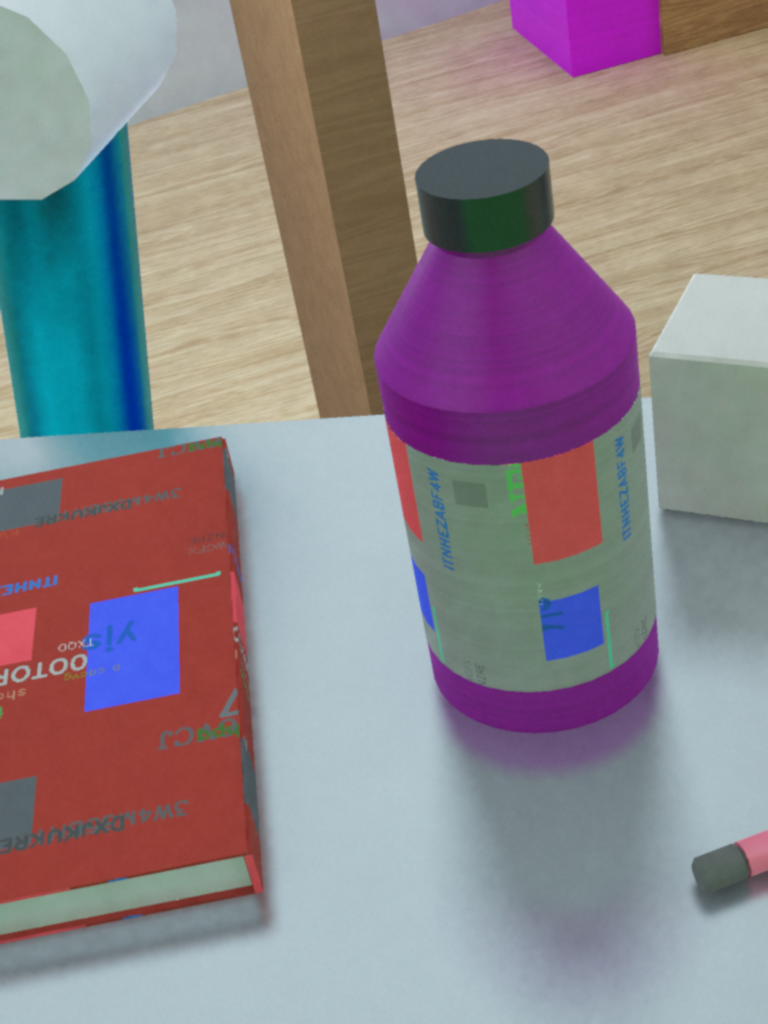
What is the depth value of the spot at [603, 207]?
292.2 cm

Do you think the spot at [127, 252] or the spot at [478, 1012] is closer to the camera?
The spot at [478, 1012]

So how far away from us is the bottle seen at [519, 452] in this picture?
35.8 cm

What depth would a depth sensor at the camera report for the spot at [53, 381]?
60.0 cm

